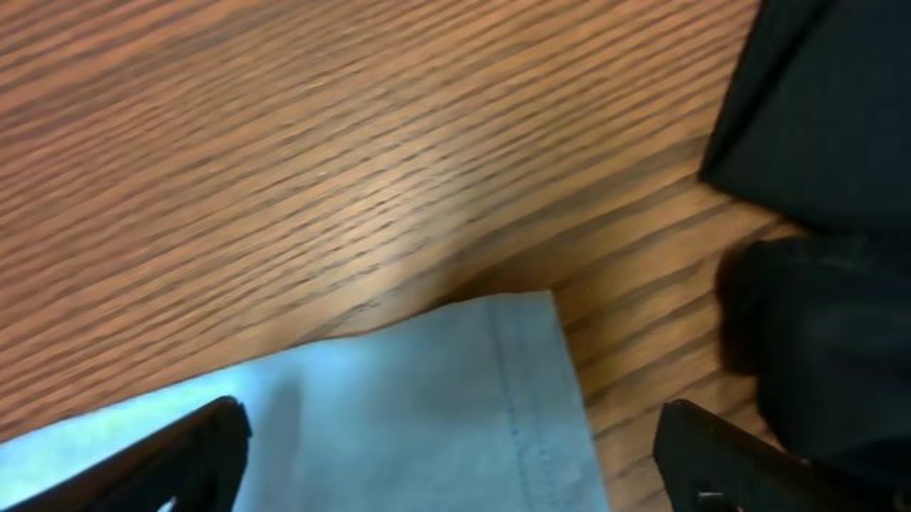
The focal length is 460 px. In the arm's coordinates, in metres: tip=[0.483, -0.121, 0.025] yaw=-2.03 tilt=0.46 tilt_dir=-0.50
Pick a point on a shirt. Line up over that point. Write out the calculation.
Shirt: pixel (426, 384)
Where the gripper would land: (449, 386)
Offset right in the image ≈ -0.007 m
Offset up in the image ≈ 0.000 m
Image right, in the arm's axes = (cos(yaw), sin(yaw)) = (cos(-2.03), sin(-2.03)) = (-0.443, -0.896)
Image up, in the arm's axes = (-sin(yaw), cos(yaw)) = (0.896, -0.443)
Move = offset right × image right + offset up × image up = -0.007 × (-0.443, -0.896) + 0.000 × (0.896, -0.443) = (0.003, 0.006) m
Target = tip + move = (0.483, -0.121) + (0.003, 0.006) = (0.486, -0.115) m
Distance to move = √(0.003² + 0.006²) = 0.007 m
Lined up to begin with (within 0.02 m)? 0.007 < 0.02, so yes
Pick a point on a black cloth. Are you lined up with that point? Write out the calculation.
Black cloth: pixel (824, 214)
Where the gripper would land: (449, 386)
Offset right in the image ≈ 0.092 m
Offset up in the image ≈ 0.046 m
Image right, in the arm's axes = (cos(yaw), sin(yaw)) = (cos(-2.03), sin(-2.03)) = (-0.443, -0.896)
Image up, in the arm's axes = (-sin(yaw), cos(yaw)) = (0.896, -0.443)
Move = offset right × image right + offset up × image up = 0.092 × (-0.443, -0.896) + 0.046 × (0.896, -0.443) = (0.000, -0.103) m
Target = tip + move = (0.483, -0.121) + (0.000, -0.103) = (0.483, -0.224) m
Distance to move = √(0.000² + (-0.103)²) = 0.103 m
Lined up (within 0.02 m)? 0.103 ≥ 0.02, so no
